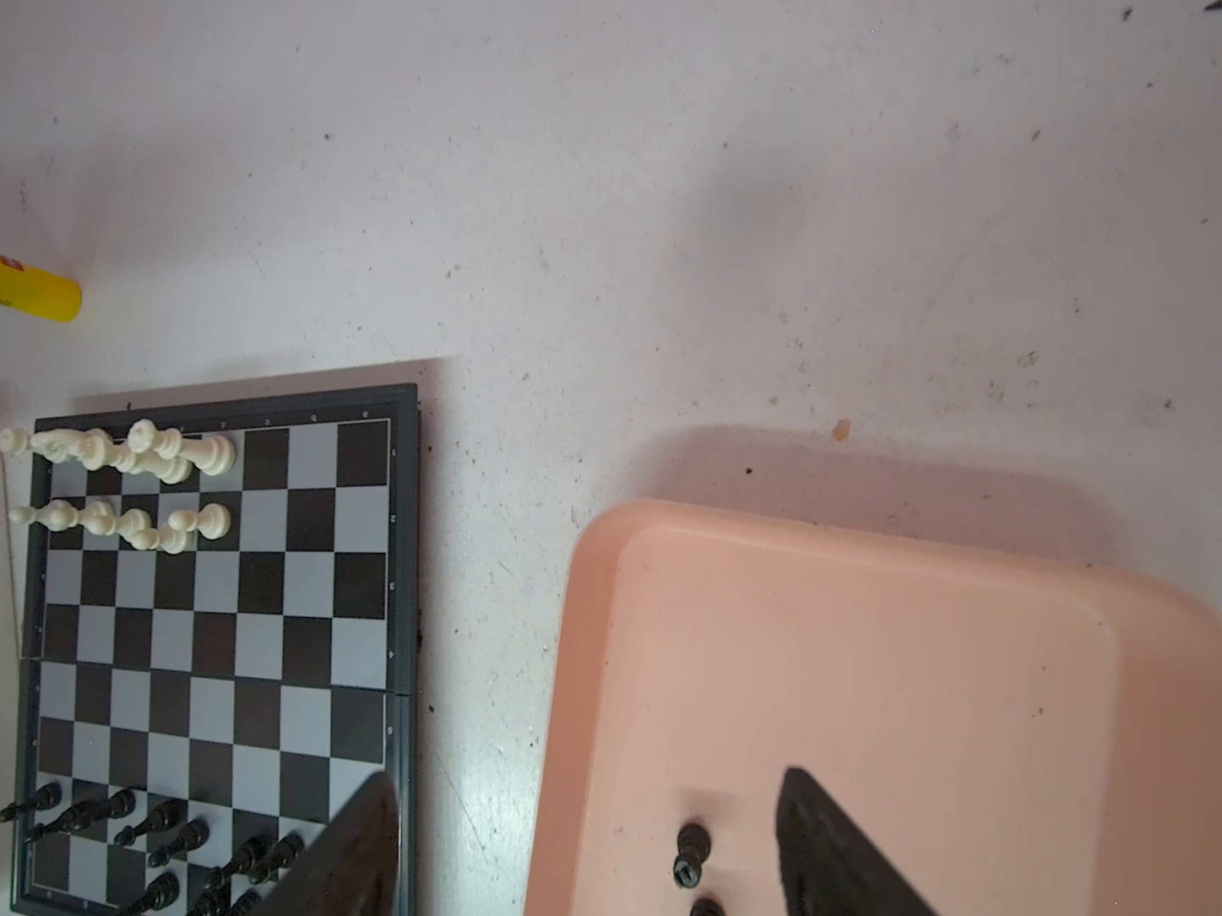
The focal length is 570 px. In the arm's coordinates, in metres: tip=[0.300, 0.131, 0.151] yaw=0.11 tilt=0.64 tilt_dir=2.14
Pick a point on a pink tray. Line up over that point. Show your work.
Pink tray: at (1018, 707)
Spot straight below the gripper: (686, 651)
Error right in the image: about 0.109 m
Error up in the image: about -0.012 m
Image right, in the arm's axes = (cos(yaw), sin(yaw)) = (cos(0.11), sin(0.11)) = (0.994, 0.110)
Image up, in the arm's axes = (-sin(yaw), cos(yaw)) = (-0.110, 0.994)
Move = error right * image right + error up * image up = 0.109 * (0.994, 0.110) + (-0.012) * (-0.110, 0.994) = (0.110, 0.000) m
Target = tip + move = (0.300, 0.131) + (0.110, 0.000) = (0.410, 0.131) m
Distance to move = sqrt(0.110^2 + 0.000^2) = 0.110 m
Lined up before the move (within 0.02 m)? 0.110 >= 0.02, so no
